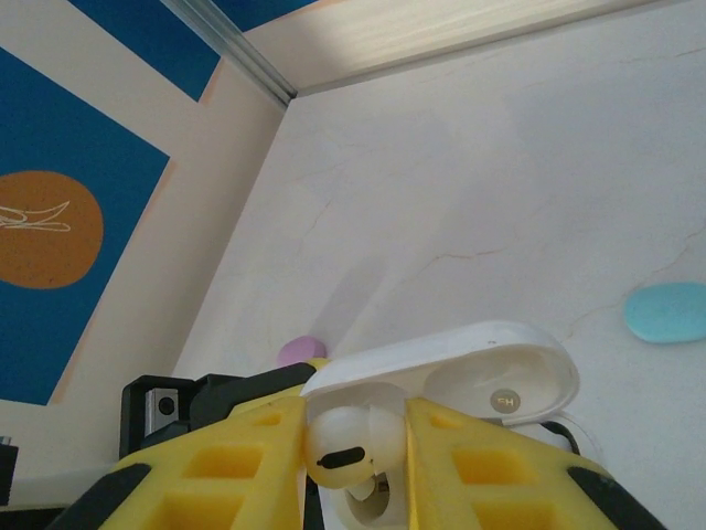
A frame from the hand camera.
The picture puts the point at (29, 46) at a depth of 55.8 cm.
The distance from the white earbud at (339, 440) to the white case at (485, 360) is 3.3 cm.
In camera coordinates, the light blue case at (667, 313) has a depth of 30.7 cm.
